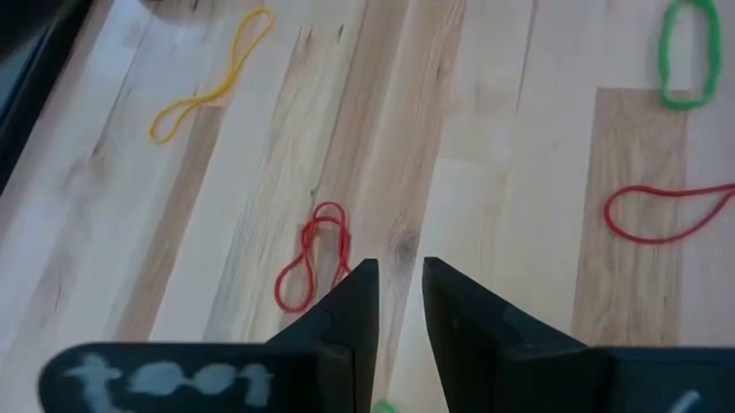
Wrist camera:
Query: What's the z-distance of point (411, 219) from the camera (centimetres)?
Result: 23.3 cm
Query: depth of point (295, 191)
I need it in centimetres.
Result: 26.3 cm
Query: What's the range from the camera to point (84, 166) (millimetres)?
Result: 332 mm
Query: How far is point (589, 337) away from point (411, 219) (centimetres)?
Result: 11.4 cm
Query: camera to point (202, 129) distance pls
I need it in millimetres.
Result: 304 mm
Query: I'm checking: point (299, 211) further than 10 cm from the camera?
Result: Yes
